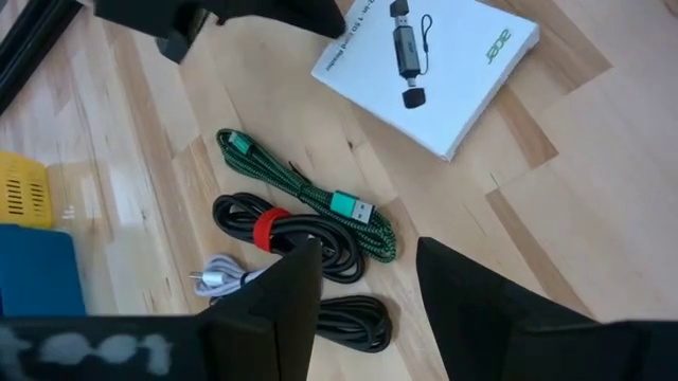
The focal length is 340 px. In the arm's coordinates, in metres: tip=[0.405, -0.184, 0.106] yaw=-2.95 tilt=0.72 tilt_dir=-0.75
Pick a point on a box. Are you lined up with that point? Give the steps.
Box: pixel (420, 62)
Spot straight below the gripper: (442, 259)
Gap right in the image ≈ -0.002 m
Gap up in the image ≈ 0.119 m
Image right, in the arm's axes = (cos(yaw), sin(yaw)) = (cos(-2.95), sin(-2.95)) = (-0.982, -0.190)
Image up, in the arm's axes = (-sin(yaw), cos(yaw)) = (0.190, -0.982)
Move = gap right * image right + gap up * image up = -0.002 * (-0.982, -0.190) + 0.119 * (0.190, -0.982) = (0.025, -0.116) m
New position = tip + move = (0.405, -0.184) + (0.025, -0.116) = (0.430, -0.300) m
Distance to move = sqrt(0.025^2 + (-0.116)^2) = 0.119 m
Lined up (within 0.02 m)? 0.119 >= 0.02, so no
